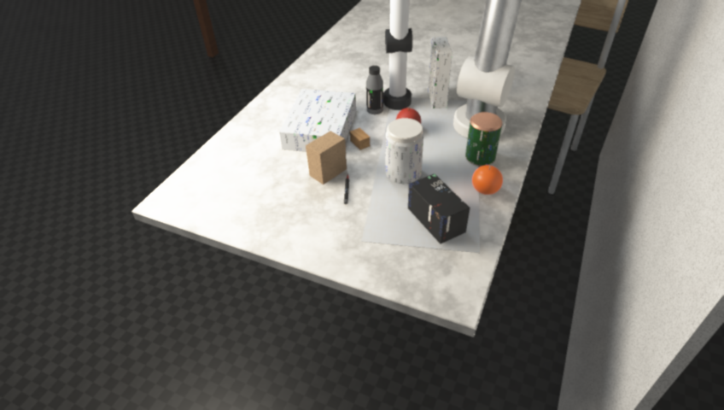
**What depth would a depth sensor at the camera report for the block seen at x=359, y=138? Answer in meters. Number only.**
1.26

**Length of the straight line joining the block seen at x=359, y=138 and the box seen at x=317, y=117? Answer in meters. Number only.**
0.13

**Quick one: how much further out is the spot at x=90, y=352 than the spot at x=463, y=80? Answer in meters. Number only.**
0.59

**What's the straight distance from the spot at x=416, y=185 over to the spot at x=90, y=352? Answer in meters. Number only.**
1.44

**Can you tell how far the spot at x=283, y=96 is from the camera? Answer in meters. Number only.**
1.47

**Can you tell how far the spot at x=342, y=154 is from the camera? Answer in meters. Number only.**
1.18

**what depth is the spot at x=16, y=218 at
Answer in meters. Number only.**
2.32

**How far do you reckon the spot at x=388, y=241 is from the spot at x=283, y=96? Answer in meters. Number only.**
0.65

